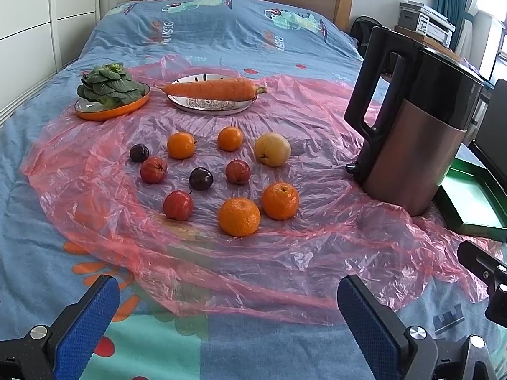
Which one is physically more compact, the yellow pear or the red apple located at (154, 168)? Answer in JSON. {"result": "red apple"}
From the camera's view, to reach the red apple, which way must the yellow pear travel horizontally? Answer in JSON. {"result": "left"}
To reach the red apple, does the carrot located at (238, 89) need to go left or right, judging by the image? Answer in JSON. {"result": "left"}
Toward the yellow pear, does the carrot need to move up or down in the image? Answer in JSON. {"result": "down"}
Benchmarked against the red apple, is the carrot farther or closer from the viewer's standpoint? Answer in JSON. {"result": "farther"}
Which is it in the photo: is the red apple up or down from the carrot? Answer in JSON. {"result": "down"}
